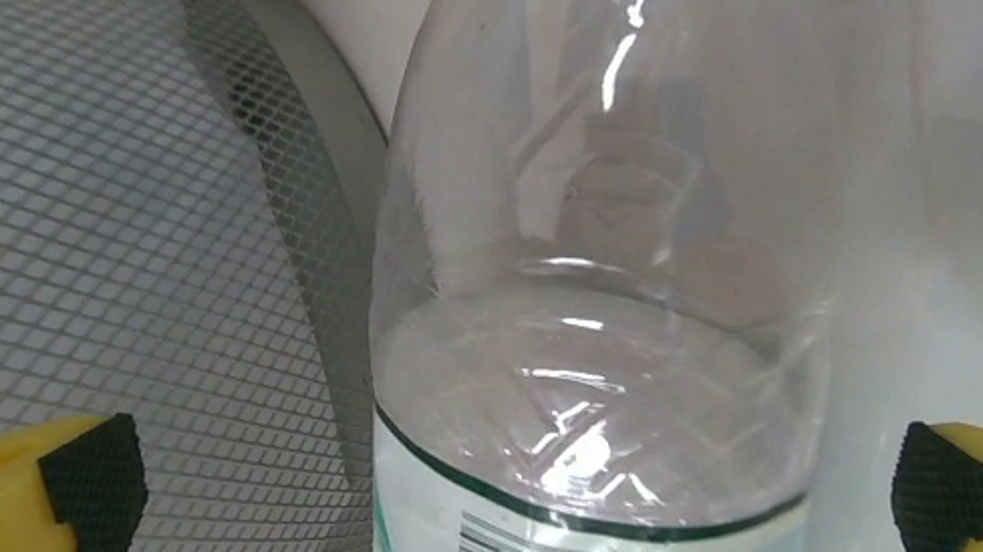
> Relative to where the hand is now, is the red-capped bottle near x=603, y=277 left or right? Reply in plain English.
Relative to my fingers, the red-capped bottle near x=603, y=277 is on my right.
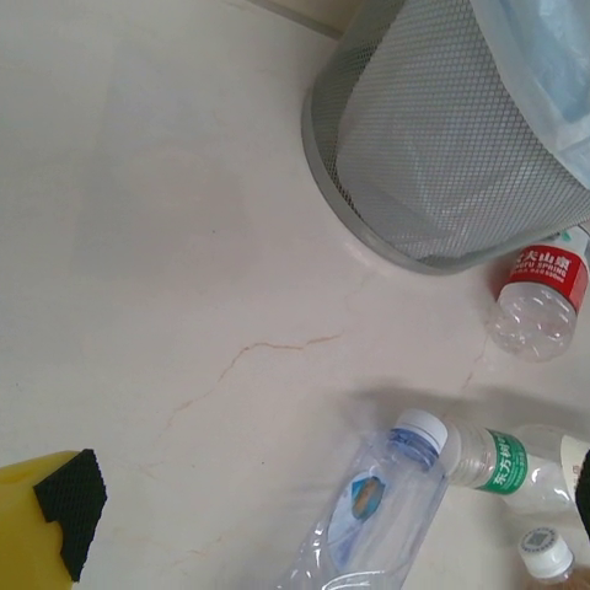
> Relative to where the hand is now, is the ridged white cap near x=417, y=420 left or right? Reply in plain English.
Relative to my fingers, the ridged white cap near x=417, y=420 is on my right.
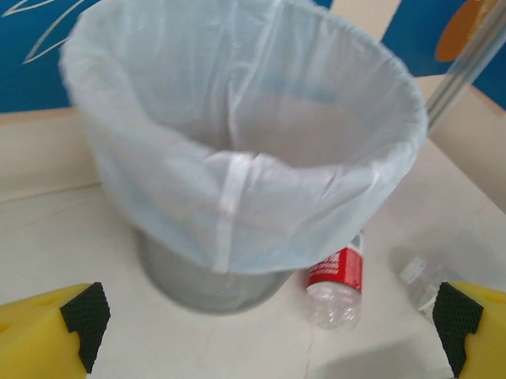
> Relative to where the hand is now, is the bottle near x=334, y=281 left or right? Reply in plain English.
Relative to my fingers, the bottle near x=334, y=281 is on my right.
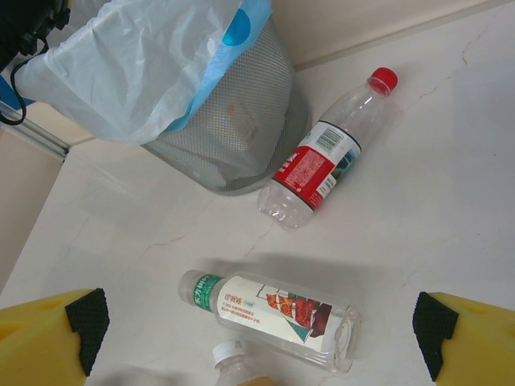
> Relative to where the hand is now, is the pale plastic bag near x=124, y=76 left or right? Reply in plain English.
Relative to my fingers, the pale plastic bag near x=124, y=76 is on my left.
